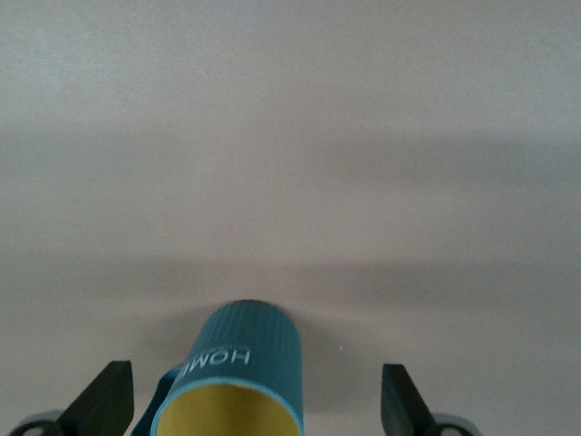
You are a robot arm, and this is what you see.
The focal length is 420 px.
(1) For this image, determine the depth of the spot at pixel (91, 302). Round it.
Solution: approximately 12 in
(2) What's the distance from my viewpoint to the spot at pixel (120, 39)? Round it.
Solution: approximately 10 in
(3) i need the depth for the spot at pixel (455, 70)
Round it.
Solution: approximately 10 in
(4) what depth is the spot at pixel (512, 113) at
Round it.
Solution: approximately 11 in
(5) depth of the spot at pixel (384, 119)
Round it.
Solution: approximately 11 in
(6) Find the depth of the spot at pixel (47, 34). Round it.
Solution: approximately 10 in
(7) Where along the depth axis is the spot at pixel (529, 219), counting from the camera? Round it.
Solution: approximately 11 in
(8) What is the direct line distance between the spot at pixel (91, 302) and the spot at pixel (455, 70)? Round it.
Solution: approximately 12 in
